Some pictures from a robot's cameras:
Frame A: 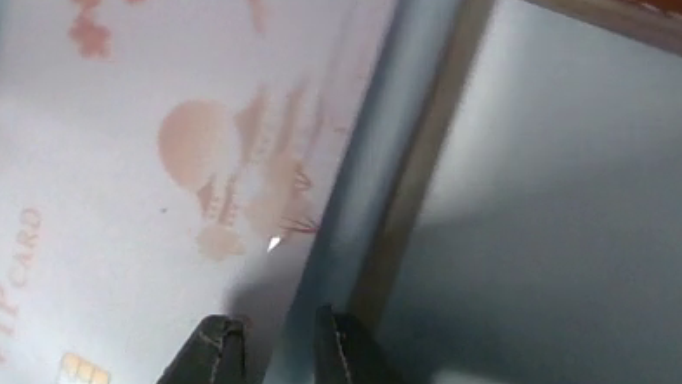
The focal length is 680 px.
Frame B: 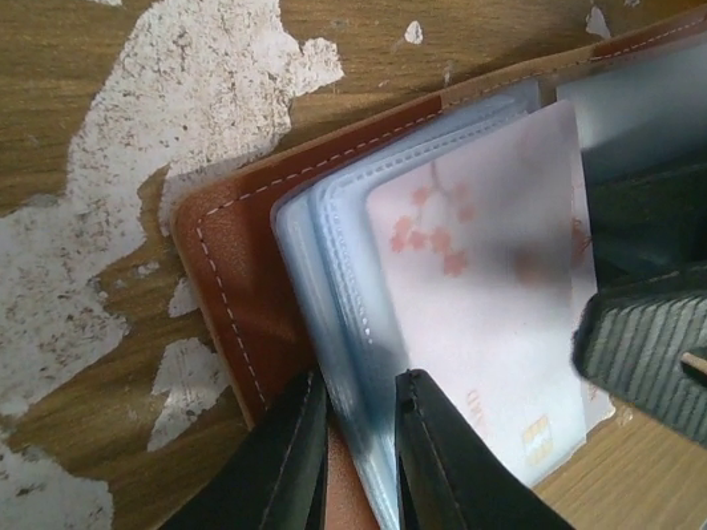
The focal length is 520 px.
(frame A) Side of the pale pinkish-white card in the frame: left.
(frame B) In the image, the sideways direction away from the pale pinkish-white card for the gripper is left.
